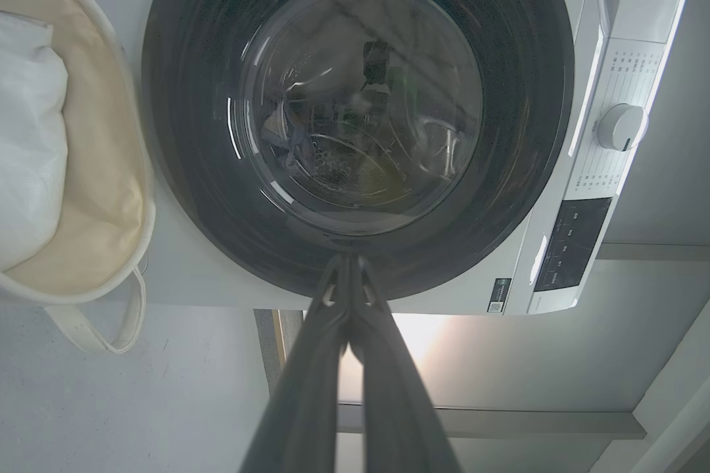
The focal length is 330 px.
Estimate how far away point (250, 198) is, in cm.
45.0
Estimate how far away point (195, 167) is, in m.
0.410
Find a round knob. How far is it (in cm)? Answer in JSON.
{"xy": [622, 125], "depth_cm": 41.7}
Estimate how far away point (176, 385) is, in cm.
87.3
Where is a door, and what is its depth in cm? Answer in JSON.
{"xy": [528, 131], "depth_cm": 37.8}
